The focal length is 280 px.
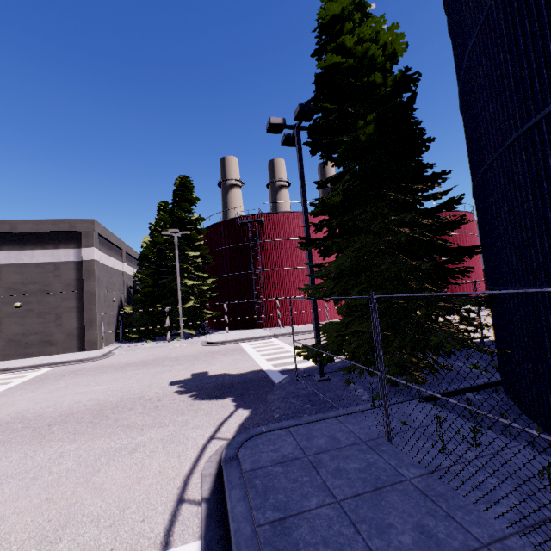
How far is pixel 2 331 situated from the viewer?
21141 mm

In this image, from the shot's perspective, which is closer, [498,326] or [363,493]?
[363,493]

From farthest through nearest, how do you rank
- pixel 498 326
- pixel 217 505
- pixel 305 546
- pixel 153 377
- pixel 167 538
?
pixel 153 377 → pixel 498 326 → pixel 217 505 → pixel 167 538 → pixel 305 546

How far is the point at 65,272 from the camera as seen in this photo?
2259 cm

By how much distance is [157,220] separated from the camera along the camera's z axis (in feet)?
107

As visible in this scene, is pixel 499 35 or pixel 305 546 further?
pixel 499 35

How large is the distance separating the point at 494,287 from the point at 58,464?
11619 mm

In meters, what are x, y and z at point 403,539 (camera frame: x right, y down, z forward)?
(1.58, 3.26, 3.40)

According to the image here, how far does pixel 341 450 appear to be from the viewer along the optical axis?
539 cm

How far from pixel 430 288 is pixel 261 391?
6575 millimetres

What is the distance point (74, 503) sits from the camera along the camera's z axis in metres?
4.96

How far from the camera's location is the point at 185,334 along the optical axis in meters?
29.6

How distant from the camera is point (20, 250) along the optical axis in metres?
21.9

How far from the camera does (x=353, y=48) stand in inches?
332

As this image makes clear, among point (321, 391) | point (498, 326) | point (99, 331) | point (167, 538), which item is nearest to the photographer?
point (167, 538)

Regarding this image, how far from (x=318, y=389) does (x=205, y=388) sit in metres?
4.52

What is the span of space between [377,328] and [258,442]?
3.55 meters

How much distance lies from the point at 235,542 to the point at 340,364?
9.43 m

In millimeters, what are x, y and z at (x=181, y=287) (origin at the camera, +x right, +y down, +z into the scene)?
(-9351, 1153, 27328)

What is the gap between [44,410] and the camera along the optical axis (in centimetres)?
1002

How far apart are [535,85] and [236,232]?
26.8 m

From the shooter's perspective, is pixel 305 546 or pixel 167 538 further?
pixel 167 538

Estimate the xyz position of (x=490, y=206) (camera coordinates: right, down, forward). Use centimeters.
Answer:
(544, -176, 698)
